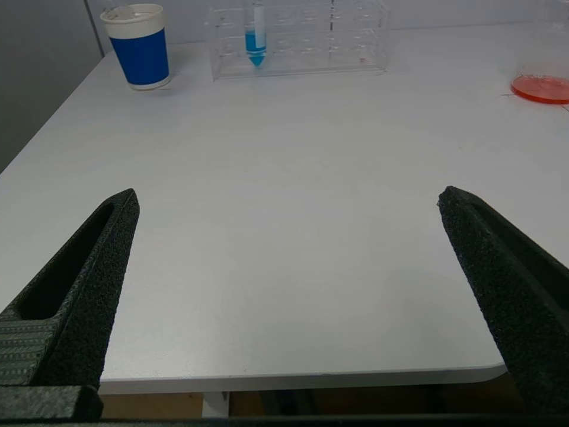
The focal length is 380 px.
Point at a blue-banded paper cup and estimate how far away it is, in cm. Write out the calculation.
Location: (134, 22)
Edge pixels: (114, 49), (165, 44)
Size in the image = √((165 - 114)² + (49 - 44)²) = 51 px
Physical size ≈ 6.5 cm
Depth = focal length × physical size / size in the image = 380 × 6.5 / 51 = 48.4 cm
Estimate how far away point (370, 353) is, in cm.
21.6
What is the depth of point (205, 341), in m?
0.230
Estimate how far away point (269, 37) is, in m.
0.573
